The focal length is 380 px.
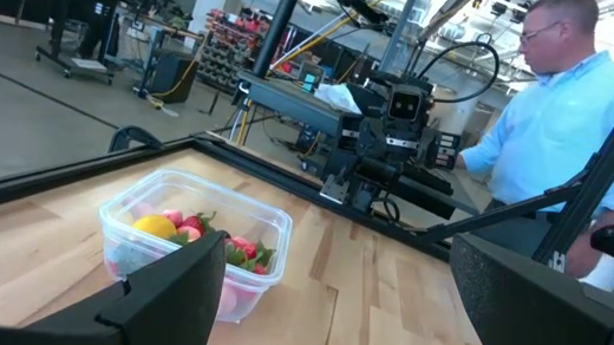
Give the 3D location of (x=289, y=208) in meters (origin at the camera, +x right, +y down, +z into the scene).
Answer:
(-0.030, 0.062, 0.656)

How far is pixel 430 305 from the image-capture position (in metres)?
0.529

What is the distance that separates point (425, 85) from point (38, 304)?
1.798 ft

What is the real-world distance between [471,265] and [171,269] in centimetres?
7.1

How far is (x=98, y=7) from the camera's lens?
154.30 inches

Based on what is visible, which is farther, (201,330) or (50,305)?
(50,305)

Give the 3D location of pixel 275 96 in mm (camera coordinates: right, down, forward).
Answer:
(-91, -220, 1116)

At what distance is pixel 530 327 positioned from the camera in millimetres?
74

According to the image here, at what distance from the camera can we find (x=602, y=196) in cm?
68.3

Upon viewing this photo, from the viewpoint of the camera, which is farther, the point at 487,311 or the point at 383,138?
the point at 383,138

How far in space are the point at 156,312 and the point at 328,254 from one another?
49.8cm

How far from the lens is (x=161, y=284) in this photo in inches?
2.81

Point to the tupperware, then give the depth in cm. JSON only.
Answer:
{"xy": [124, 240], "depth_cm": 31.7}

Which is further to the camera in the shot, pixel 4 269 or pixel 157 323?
pixel 4 269

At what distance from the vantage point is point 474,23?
4.490 meters

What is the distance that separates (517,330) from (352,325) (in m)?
0.364

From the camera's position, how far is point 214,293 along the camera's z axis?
0.094m

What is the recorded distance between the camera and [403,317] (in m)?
0.473
